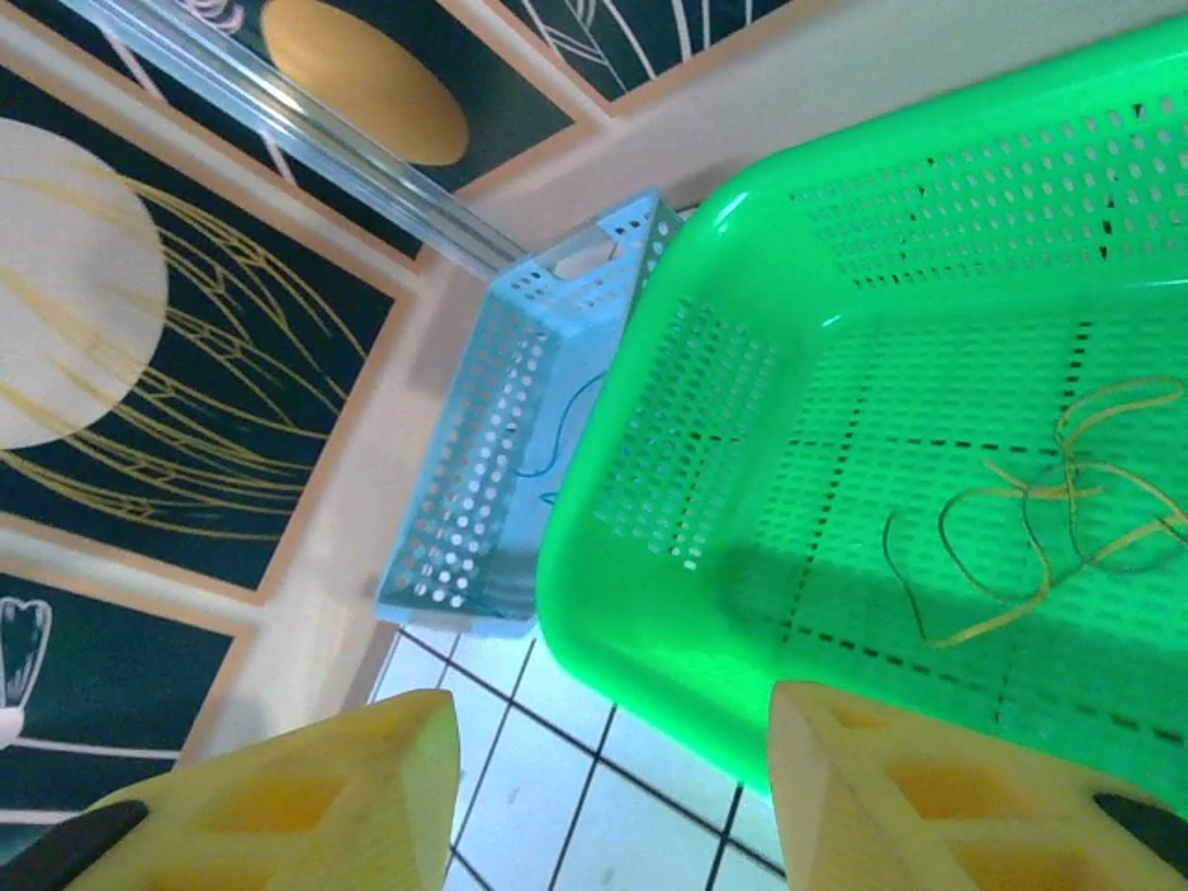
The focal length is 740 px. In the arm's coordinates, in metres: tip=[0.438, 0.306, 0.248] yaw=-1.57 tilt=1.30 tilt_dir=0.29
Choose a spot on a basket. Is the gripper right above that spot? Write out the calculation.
Basket: at (884, 310)
Going straight down, the gripper lands: below the image
Offset right in the image ≈ -0.002 m
Offset up in the image ≈ 0.273 m
Image right, in the arm's axes = (cos(yaw), sin(yaw)) = (cos(-1.57), sin(-1.57)) = (0.001, -1.000)
Image up, in the arm's axes = (-sin(yaw), cos(yaw)) = (1.000, 0.001)
Move = offset right · image right + offset up · image up = -0.002 · (0.001, -1.000) + 0.273 · (1.000, 0.001) = (0.273, 0.002) m
New position = tip + move = (0.438, 0.306) + (0.273, 0.002) = (0.711, 0.308) m
Distance to move = √(0.273² + 0.002²) = 0.273 m
Lined up (within 0.02 m)? 0.273 ≥ 0.02, so no
